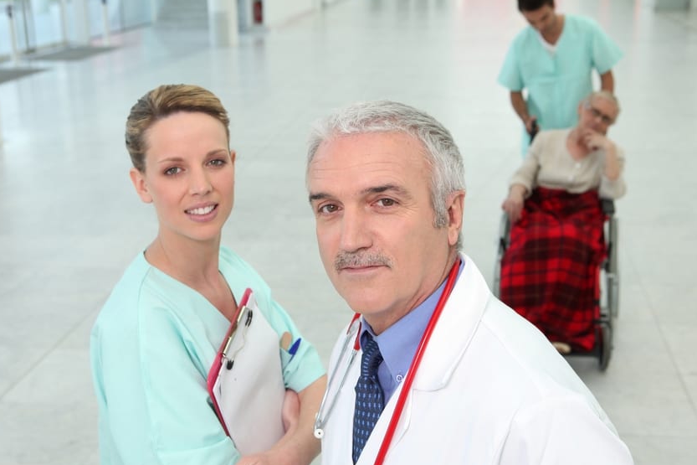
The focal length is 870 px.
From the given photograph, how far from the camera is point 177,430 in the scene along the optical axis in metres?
1.59

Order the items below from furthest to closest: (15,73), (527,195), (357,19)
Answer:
(357,19) → (15,73) → (527,195)

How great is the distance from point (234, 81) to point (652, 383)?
985 cm

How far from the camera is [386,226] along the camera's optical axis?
1395mm

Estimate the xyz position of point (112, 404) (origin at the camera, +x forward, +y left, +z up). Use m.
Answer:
(1.62, 0.44, -0.32)

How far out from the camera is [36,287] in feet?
17.3

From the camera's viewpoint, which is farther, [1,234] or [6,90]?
[6,90]

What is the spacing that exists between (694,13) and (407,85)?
1271 centimetres

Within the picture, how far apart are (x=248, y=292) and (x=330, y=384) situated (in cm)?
34

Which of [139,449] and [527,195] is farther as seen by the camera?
[527,195]

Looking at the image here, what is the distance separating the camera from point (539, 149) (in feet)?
14.8

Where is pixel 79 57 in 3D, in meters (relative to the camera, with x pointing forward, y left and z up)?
(15.83, 4.94, 3.21)

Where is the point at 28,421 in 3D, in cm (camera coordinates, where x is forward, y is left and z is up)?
(376, 140, -82)

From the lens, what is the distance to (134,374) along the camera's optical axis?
1602 mm

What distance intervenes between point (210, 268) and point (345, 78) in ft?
37.1

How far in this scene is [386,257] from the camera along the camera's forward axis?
4.59 ft

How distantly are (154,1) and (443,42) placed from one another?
26.4 ft

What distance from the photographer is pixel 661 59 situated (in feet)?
46.5

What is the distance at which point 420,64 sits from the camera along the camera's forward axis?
14.2 m

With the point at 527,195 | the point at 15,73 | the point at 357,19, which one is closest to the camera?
the point at 527,195

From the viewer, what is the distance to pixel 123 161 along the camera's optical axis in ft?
27.7

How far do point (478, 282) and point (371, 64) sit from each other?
13.3m
